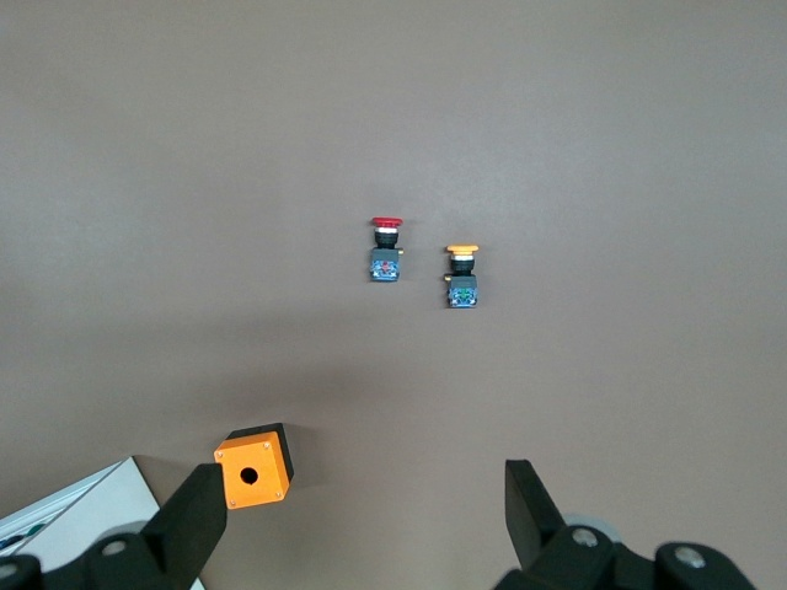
Input: So if I just push forward from here, do I pass within 5.1 centimetres of the red-capped button?
Output: no
Input: Work out how far the red-capped button is from the camera's viewpoint. [cm] Tell me briefly.
Output: The red-capped button lies at roughly 57.6 centimetres from the camera.
